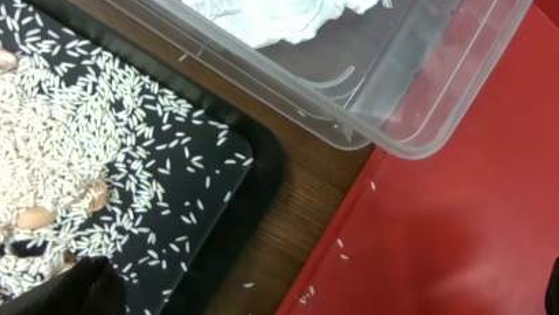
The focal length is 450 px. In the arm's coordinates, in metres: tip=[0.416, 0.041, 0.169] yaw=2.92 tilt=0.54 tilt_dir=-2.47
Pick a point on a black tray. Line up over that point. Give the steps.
Black tray: pixel (250, 182)
Where the gripper would land: (228, 167)
Offset right in the picture ≈ 0.012 m
Offset up in the picture ≈ -0.010 m
Picture right, in the arm's axes = (cos(yaw), sin(yaw)) = (cos(2.92), sin(2.92)) = (-0.976, 0.220)
Picture up, in the arm's axes = (-sin(yaw), cos(yaw)) = (-0.220, -0.976)
Move = offset right · picture right + offset up · picture up = 0.012 · (-0.976, 0.220) + (-0.010) · (-0.220, -0.976) = (-0.010, 0.012) m
Target = tip + move = (0.416, 0.041) + (-0.010, 0.012) = (0.406, 0.053) m
Distance to move = √((-0.010)² + 0.012²) = 0.016 m
Lined up before the move (within 0.02 m)? 0.016 < 0.02, so yes
